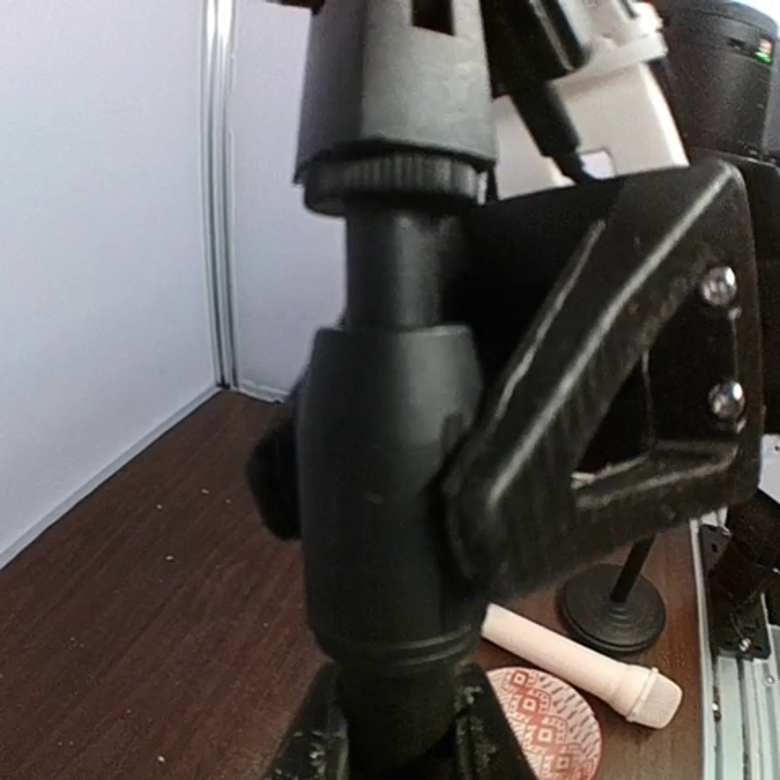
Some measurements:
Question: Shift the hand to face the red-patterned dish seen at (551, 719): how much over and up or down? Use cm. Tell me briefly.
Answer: Shift it 11.9 cm right and 28.5 cm down.

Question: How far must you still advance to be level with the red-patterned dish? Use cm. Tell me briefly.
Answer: 17.2 cm forward.

